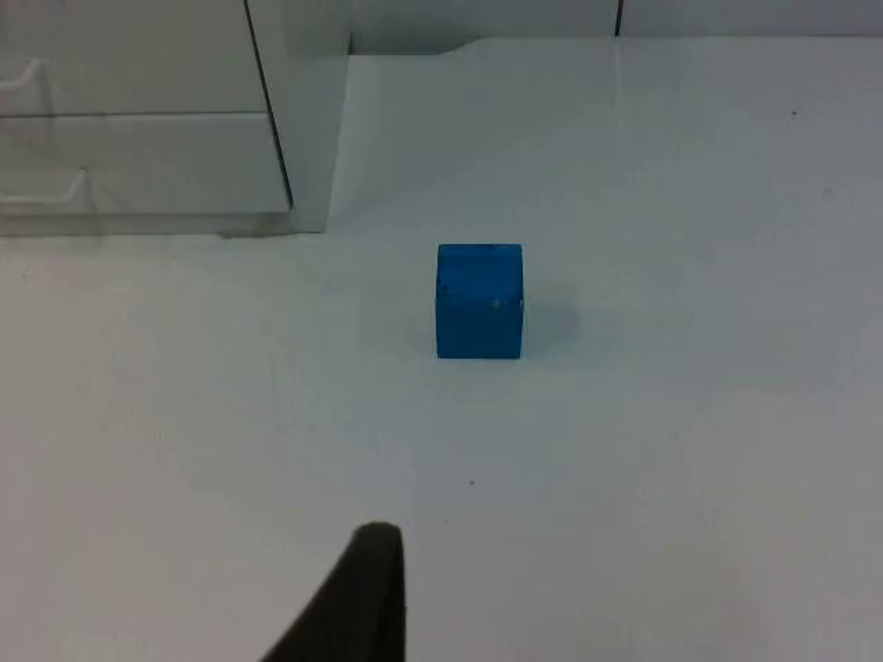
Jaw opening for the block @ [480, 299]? 2.0 inches.
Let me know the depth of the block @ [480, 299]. 18.6 inches.
